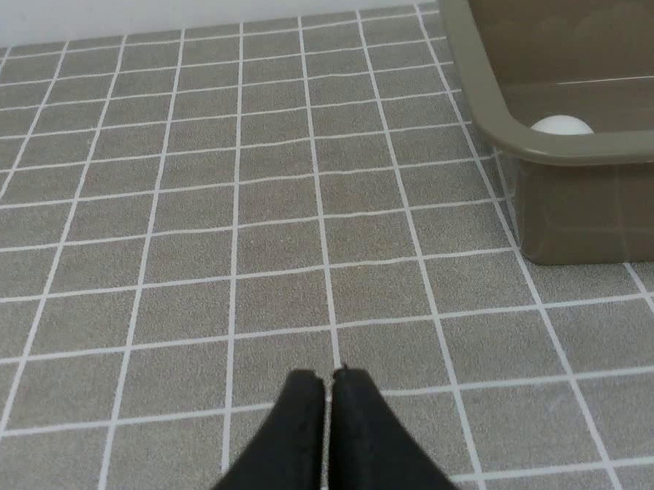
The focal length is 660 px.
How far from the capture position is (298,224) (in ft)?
1.17

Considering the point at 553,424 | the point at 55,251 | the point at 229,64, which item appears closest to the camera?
the point at 553,424

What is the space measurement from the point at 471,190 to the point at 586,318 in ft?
0.33

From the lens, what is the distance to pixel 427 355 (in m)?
0.29

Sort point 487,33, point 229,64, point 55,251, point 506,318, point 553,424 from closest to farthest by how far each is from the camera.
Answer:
point 553,424 → point 506,318 → point 55,251 → point 487,33 → point 229,64

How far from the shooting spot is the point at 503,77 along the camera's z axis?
441 mm

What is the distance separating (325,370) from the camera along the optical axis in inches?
11.23

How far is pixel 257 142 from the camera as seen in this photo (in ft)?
1.37

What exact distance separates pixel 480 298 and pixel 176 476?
157 millimetres

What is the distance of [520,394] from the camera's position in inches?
10.73

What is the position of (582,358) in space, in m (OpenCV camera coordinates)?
(0.109, 0.049, 0.285)

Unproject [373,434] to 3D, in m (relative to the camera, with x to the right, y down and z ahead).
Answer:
(0.006, 0.026, 0.091)

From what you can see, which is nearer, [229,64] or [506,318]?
[506,318]

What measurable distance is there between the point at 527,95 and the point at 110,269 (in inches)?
11.19

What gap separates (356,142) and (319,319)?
0.15 m

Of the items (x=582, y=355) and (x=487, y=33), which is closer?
(x=582, y=355)

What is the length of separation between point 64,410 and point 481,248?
21.0 centimetres

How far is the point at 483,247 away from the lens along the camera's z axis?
338mm

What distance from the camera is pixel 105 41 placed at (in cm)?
53.4

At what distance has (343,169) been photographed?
1.287ft

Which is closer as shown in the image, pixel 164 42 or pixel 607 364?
pixel 607 364

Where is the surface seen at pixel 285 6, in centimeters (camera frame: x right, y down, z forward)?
(-3.4, -19.6, 54.7)

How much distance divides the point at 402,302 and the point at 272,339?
6.4 centimetres
